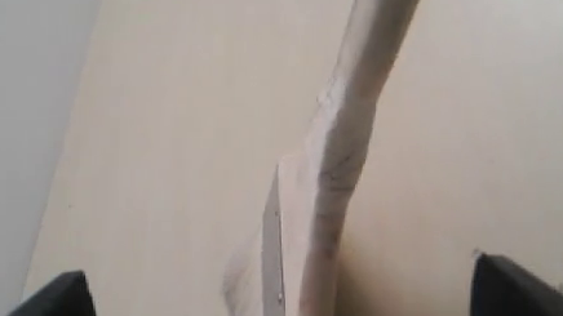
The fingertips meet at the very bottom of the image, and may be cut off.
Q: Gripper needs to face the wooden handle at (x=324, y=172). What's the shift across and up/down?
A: Right 1.2 centimeters, up 0.8 centimeters
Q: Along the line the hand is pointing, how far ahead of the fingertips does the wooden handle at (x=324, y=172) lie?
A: Roughly 4.7 centimeters
